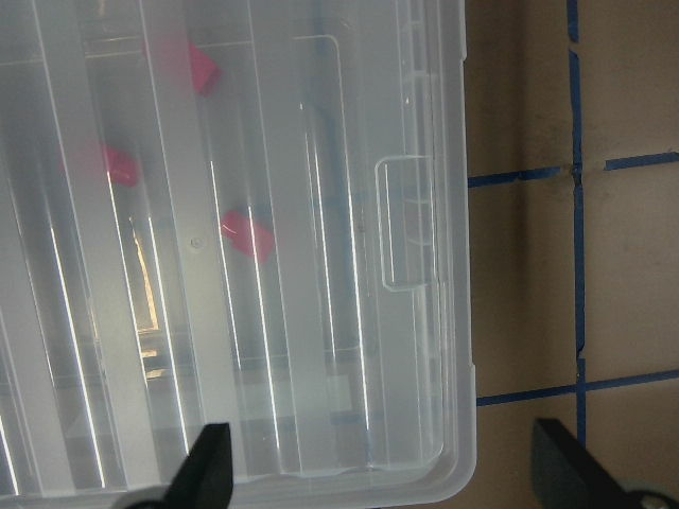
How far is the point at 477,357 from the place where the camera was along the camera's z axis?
528 millimetres

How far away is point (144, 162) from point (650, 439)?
0.600 m

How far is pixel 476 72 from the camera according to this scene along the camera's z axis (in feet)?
1.528

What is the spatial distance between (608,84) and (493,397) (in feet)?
1.118

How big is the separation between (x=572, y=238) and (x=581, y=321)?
93 millimetres

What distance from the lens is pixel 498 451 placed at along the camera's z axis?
1.804 ft

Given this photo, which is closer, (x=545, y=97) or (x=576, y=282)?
(x=545, y=97)

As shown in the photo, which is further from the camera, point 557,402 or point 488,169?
point 557,402

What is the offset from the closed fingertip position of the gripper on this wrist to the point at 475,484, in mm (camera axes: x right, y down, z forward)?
(137, 205, 398)

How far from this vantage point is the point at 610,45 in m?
0.466

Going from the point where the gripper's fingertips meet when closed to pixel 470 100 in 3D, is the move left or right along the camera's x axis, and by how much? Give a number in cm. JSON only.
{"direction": "right", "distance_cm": 10.9}

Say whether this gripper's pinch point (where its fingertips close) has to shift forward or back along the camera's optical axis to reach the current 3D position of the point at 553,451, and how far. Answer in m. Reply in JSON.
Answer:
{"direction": "back", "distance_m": 0.030}

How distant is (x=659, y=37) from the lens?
0.467 m

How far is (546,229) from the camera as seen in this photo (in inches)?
19.68

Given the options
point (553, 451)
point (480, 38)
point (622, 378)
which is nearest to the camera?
point (553, 451)

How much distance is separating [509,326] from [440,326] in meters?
0.227

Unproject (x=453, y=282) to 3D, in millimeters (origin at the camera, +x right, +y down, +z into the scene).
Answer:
(70, 20, 317)

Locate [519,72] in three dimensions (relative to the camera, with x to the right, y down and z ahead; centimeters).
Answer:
(16.5, -17.0, 46.7)

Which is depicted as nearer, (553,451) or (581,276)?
(553,451)

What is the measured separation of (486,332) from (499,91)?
24.5 centimetres

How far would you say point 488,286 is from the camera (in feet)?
1.678

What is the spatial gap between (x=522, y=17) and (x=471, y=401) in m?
0.352

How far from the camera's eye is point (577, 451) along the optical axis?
0.407ft

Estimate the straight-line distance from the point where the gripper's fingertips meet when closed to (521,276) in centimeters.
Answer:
39.2

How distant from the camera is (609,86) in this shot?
474 millimetres

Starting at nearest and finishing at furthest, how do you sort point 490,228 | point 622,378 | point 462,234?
point 462,234
point 490,228
point 622,378

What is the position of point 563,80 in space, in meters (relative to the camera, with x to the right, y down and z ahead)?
(0.209, -0.165, 0.471)
